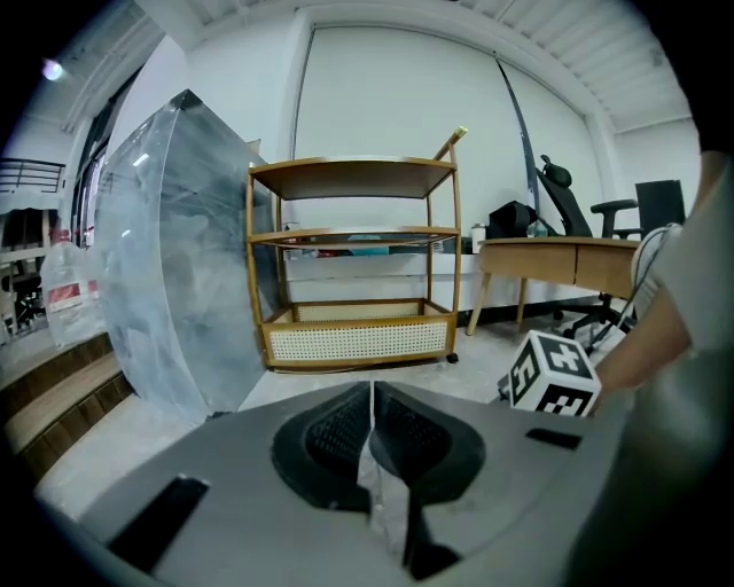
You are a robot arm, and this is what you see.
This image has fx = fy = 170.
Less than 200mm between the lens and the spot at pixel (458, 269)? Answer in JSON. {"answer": false}
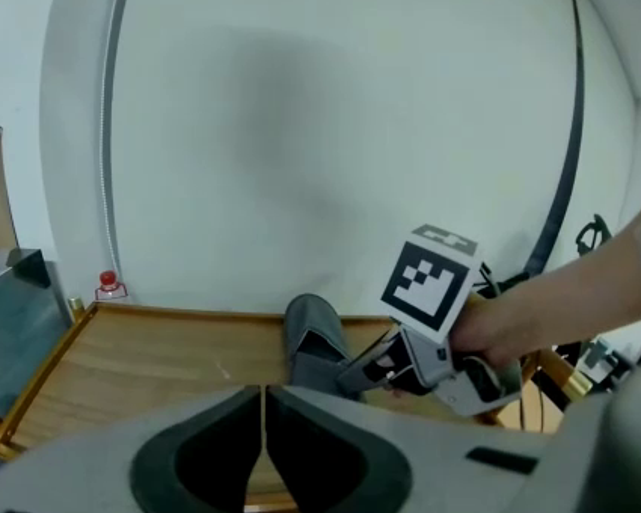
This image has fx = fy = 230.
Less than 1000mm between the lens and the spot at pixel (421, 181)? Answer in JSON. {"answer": true}
